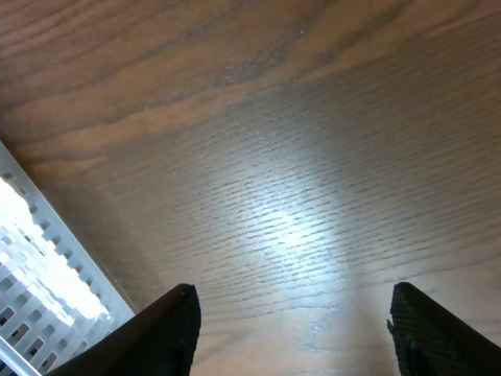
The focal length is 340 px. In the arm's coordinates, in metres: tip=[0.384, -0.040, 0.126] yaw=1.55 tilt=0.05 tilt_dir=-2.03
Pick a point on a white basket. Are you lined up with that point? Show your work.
White basket: at (43, 306)
Going straight down, the gripper lands at: (300, 156)
Error right in the picture: about -0.167 m
Error up in the picture: about -0.090 m
Picture right, in the arm's axes = (cos(yaw), sin(yaw)) = (cos(1.55), sin(1.55)) = (0.021, 1.000)
Picture up, in the arm's axes = (-sin(yaw), cos(yaw)) = (-1.000, 0.021)
Move = error right * picture right + error up * picture up = -0.167 * (0.021, 1.000) + (-0.090) * (-1.000, 0.021) = (0.086, -0.169) m
New position = tip + move = (0.384, -0.040) + (0.086, -0.169) = (0.470, -0.209) m
Length of the move = sqrt(0.086^2 + (-0.169)^2) = 0.190 m
Lined up (within 0.02 m)? 0.190 >= 0.02, so no
